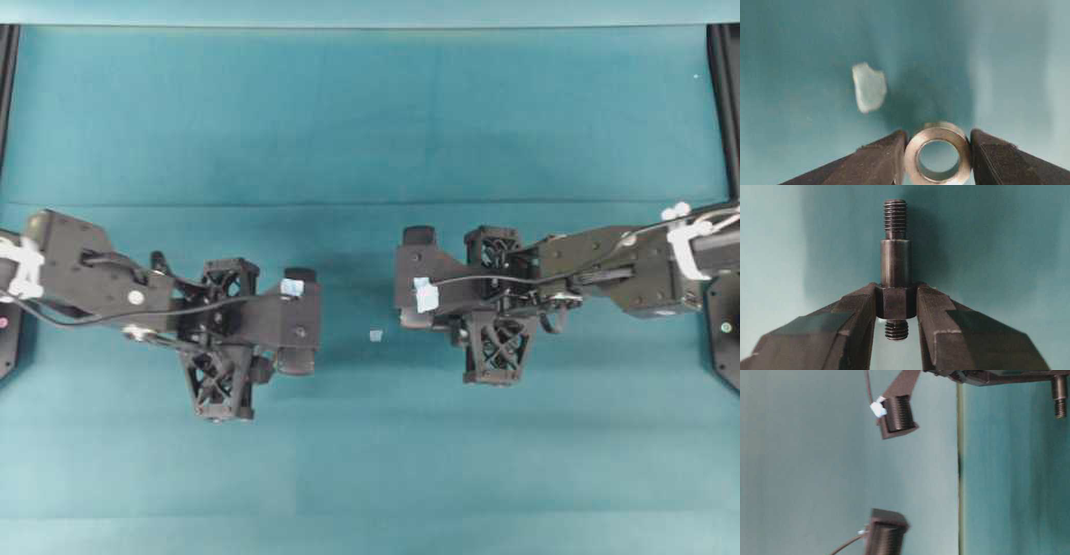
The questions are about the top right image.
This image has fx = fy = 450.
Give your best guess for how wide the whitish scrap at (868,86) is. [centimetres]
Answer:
about 1.2cm
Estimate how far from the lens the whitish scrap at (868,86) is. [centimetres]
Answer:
about 17.5cm
